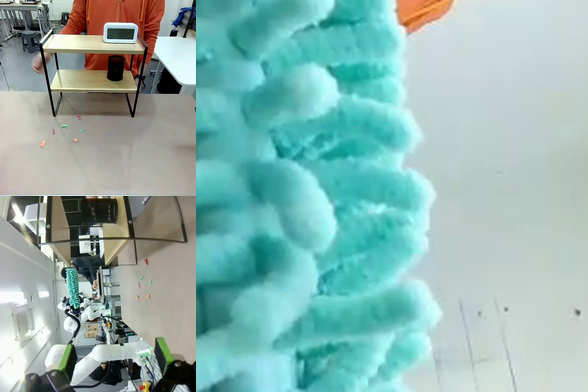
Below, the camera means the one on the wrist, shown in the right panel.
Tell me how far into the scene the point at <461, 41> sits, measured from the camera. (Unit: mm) 3060 mm
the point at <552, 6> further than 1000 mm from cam Yep
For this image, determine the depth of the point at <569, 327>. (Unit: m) 4.193 m
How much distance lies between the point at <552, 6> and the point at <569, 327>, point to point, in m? 2.105 m
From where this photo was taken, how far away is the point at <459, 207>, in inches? 178.7 in
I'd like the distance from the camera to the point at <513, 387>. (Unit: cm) 412.8 cm
